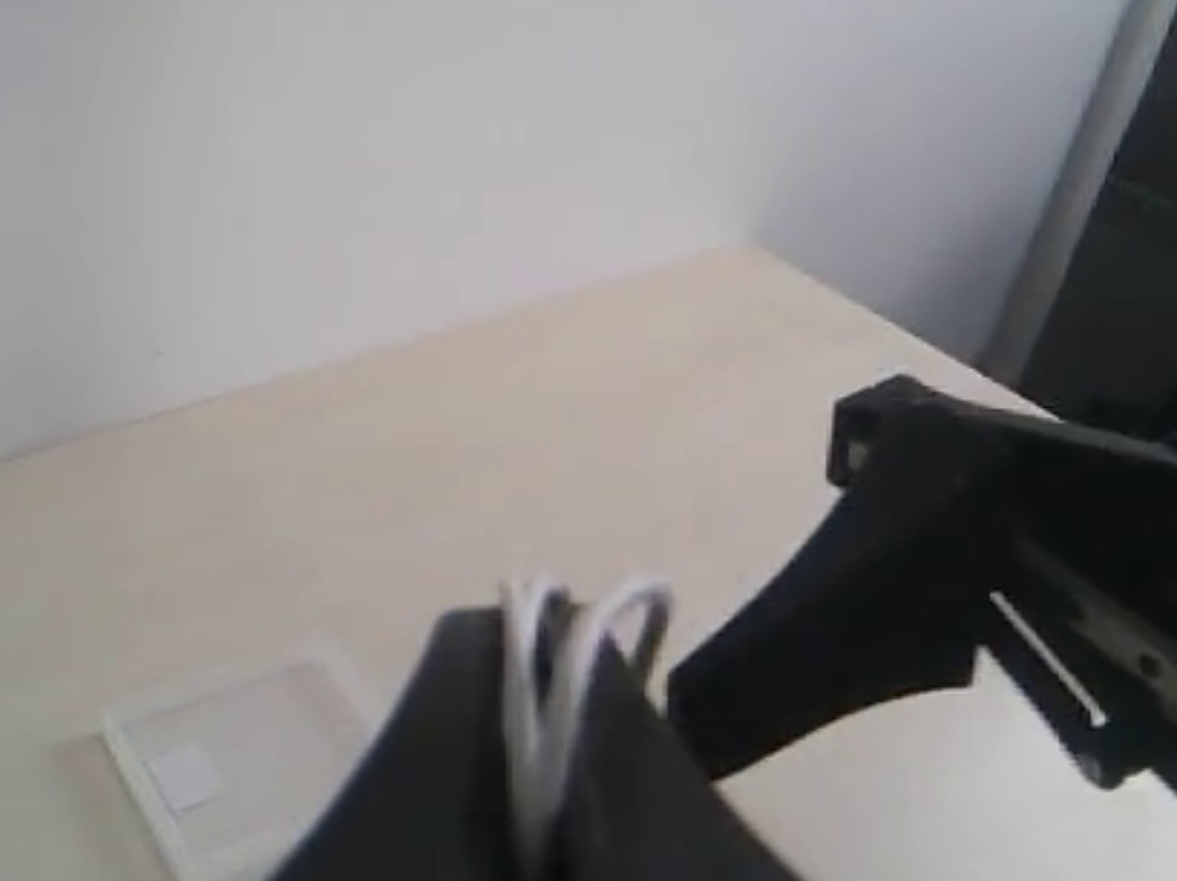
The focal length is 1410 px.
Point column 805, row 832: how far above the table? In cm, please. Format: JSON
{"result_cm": 0.0}
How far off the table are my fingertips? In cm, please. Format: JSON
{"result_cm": 39.8}
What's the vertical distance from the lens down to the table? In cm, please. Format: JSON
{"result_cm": 48.5}
